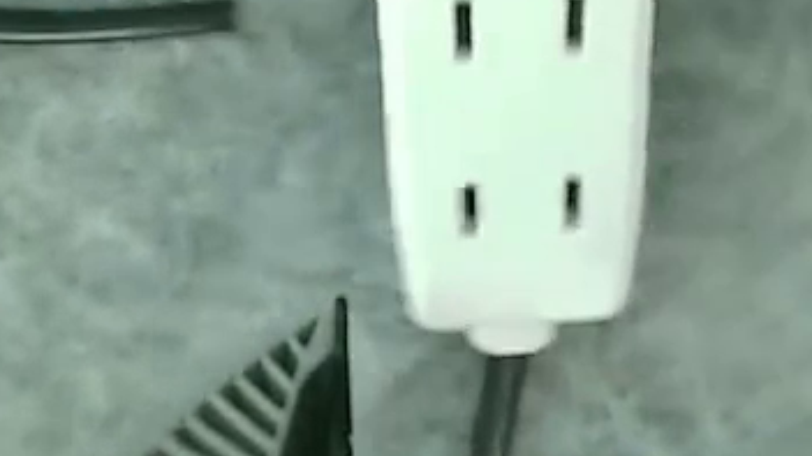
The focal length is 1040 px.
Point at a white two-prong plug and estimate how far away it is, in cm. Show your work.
Location: (514, 10)
Opposite edges: (386, 135), (645, 126)
Span in pixels = sqrt((645 - 386)^2 + (135 - 126)^2) = 259 px
Real span ≈ 3.0 cm
Depth = focal length * real span / span in pixels = 1040 * 3.0 / 259 = 12.0 cm
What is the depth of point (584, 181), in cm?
12.1
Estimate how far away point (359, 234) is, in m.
0.142
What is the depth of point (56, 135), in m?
0.134
